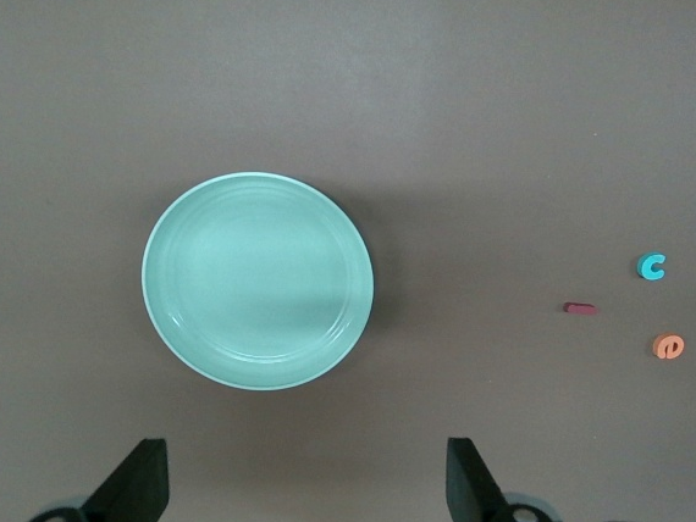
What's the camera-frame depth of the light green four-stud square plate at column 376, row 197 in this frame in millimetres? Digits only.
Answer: not in frame
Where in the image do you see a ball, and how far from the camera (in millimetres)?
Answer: not in frame
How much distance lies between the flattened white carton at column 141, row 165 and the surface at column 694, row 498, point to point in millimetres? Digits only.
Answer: no flattened white carton in this image
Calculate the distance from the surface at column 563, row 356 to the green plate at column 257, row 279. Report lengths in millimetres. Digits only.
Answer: 305
